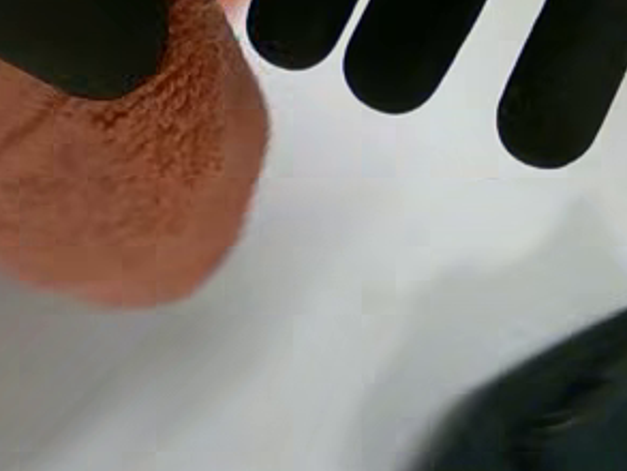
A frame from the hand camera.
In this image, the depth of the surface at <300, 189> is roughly 32.9 cm.
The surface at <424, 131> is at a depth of 39.9 cm.
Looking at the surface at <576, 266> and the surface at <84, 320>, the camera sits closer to the surface at <84, 320>.
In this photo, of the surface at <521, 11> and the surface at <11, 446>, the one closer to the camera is the surface at <11, 446>.
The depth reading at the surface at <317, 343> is 30.8 cm.
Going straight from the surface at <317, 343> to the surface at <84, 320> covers 9.0 cm.
